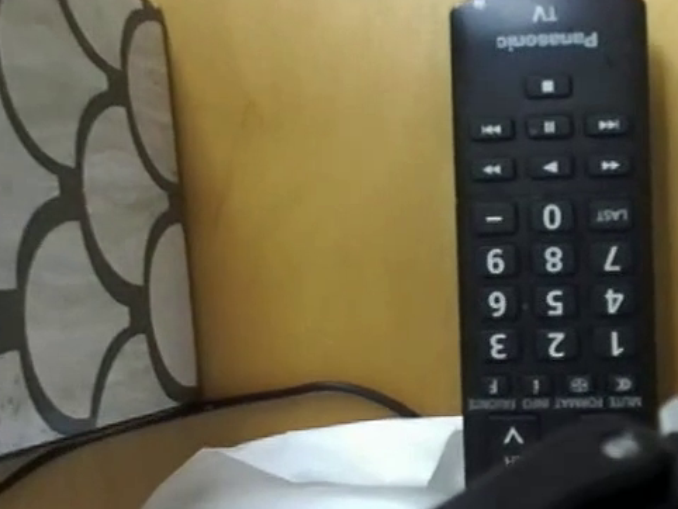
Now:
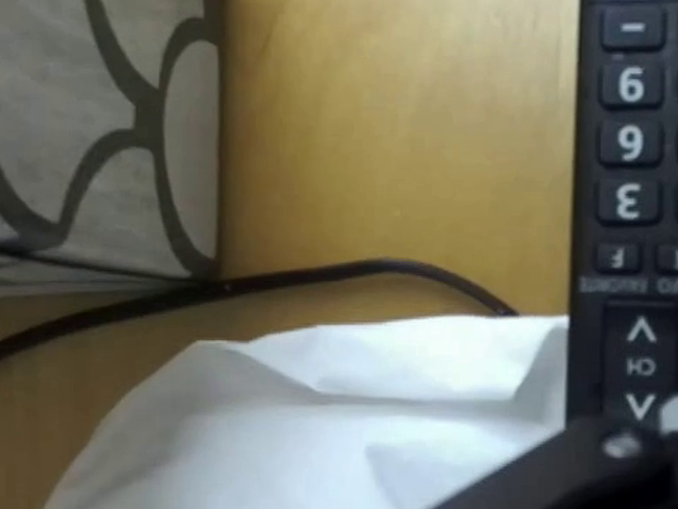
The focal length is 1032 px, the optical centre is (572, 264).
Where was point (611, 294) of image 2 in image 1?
[490, 411]
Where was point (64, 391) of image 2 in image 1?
[96, 485]
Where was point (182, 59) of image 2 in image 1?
[157, 251]
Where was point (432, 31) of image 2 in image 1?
[344, 203]
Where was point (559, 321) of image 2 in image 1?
[456, 425]
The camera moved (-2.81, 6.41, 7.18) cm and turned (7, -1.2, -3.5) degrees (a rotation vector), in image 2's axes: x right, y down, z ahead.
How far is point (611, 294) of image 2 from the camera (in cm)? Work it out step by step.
In image 1: (490, 411)
Lens distortion: small
Without the rotation = (490, 411) rotated by (-7, 1.2, 3.5) degrees = (497, 537)
Disparity in y = 537 - 294 = 243 px
Pixels from centre = 537 - 264 = 273 px
Depth = (focal length * move down - pixels from centre * move ahead) / disparity = (1032 * 6.41 - 273 * 7.18) / 243 = (6615.12 - 1960.14) / 243 = 4654.98 / 243 = 19.2 cm
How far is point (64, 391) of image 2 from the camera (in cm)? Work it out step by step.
In image 1: (96, 485)
Lens distortion: small
Without the rotation = (96, 485) rotated by (-7, 1.2, 3.5) degrees = (90, 588)
Disparity in y = 588 - 391 = 197 px
Pixels from centre = 588 - 264 = 324 px
Depth = (focal length * move down - pixels from centre * move ahead) / disparity = (1032 * 6.41 - 324 * 7.18) / 197 = (6615.12 - 2326.32) / 197 = 4288.8 / 197 = 21.8 cm
